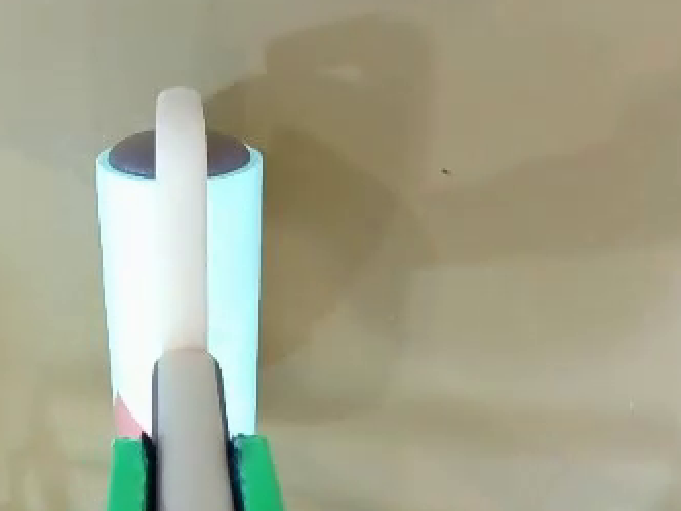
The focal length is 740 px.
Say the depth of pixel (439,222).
23.1 cm.
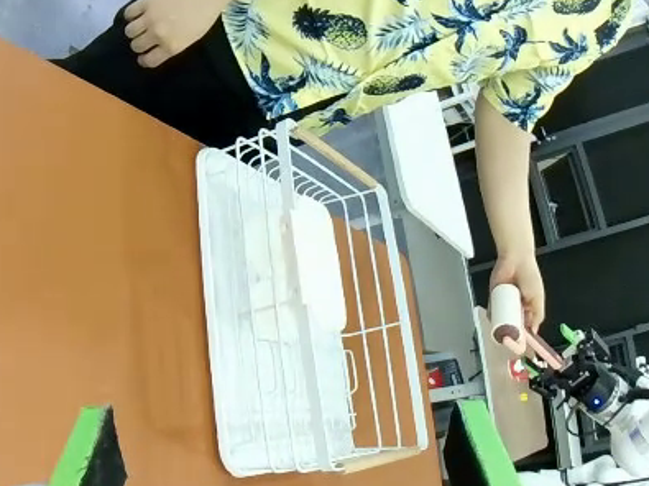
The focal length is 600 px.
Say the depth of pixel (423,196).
171.6 cm.
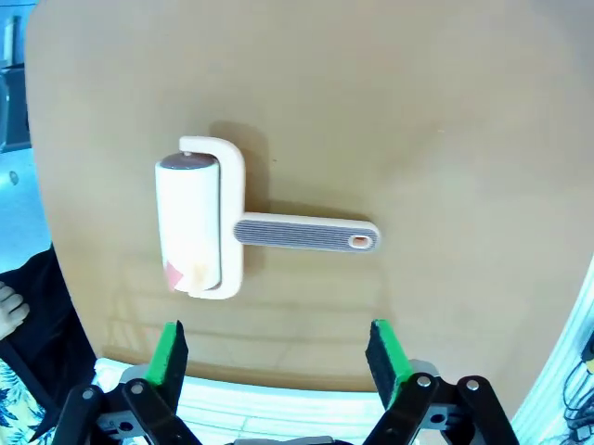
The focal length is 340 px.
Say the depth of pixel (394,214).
25.6 cm.
